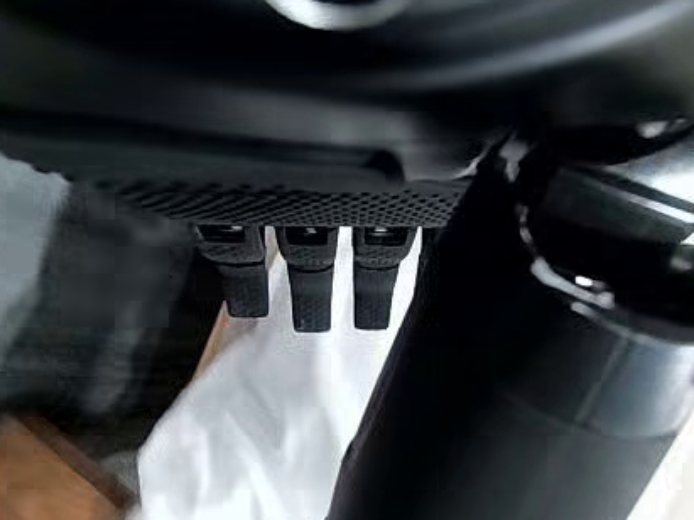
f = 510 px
### Say the depth of the spot at pixel (536, 400).
A) 29.0 cm
B) 13.5 cm
C) 2.9 cm
D) 6.3 cm
D

### Say the depth of the spot at pixel (230, 134).
A) 6.3 cm
B) 3.1 cm
C) 1.5 cm
D) 0.7 cm
A

### Say the depth of the spot at pixel (384, 473).
A) 7.7 cm
B) 5.0 cm
A

### Say the depth of the spot at pixel (576, 292).
A) 3.8 cm
B) 6.0 cm
B

### Say the depth of the spot at pixel (674, 144).
A) 13.1 cm
B) 6.1 cm
B

### Say the depth of the spot at pixel (343, 470).
A) 4.2 cm
B) 2.0 cm
C) 8.8 cm
D) 18.4 cm
C

